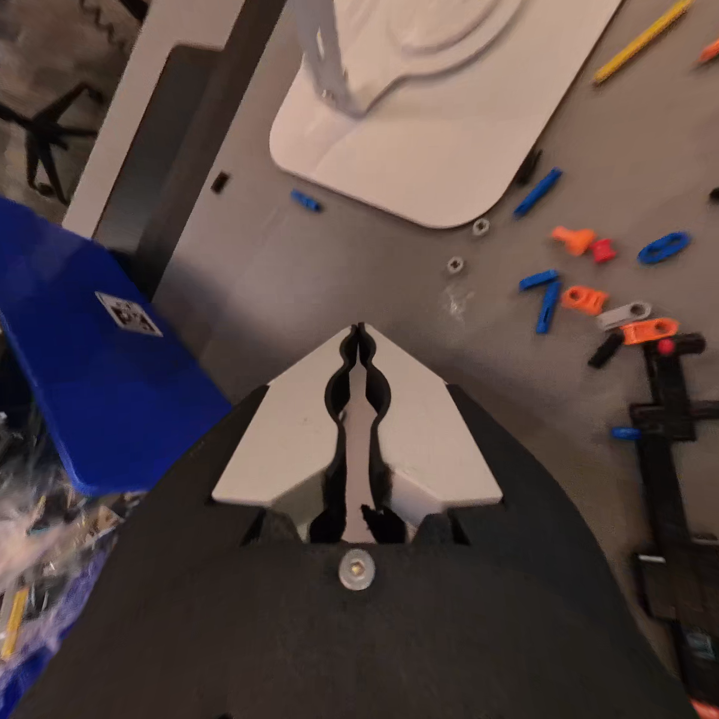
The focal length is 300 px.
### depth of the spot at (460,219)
0.156 metres

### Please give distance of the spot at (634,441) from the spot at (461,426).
0.096 metres

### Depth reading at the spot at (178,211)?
0.249 metres

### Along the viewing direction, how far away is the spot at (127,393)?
0.140 metres

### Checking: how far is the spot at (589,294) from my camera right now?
0.129 metres

